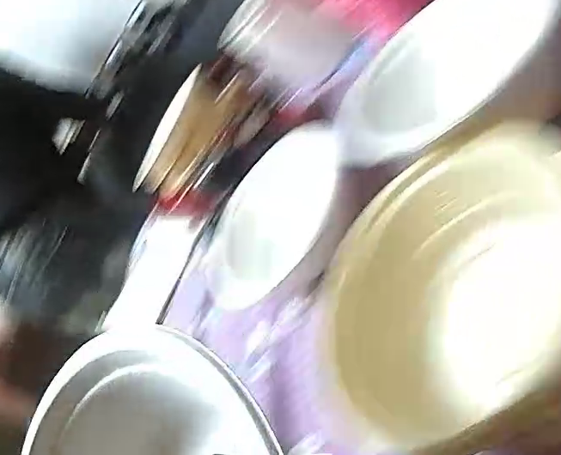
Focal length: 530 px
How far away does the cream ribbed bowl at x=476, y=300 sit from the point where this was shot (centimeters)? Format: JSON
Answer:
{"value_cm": 23.4}
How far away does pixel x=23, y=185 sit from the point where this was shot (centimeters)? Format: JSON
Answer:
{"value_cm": 105.2}
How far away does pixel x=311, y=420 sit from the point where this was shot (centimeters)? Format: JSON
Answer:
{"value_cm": 28.6}
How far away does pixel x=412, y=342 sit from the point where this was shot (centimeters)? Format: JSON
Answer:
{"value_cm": 25.6}
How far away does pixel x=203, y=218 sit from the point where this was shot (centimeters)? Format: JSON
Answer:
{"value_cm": 64.6}
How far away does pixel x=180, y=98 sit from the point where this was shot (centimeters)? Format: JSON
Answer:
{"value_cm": 64.4}
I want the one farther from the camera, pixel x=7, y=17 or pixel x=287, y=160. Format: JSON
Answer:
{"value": "pixel x=7, y=17"}
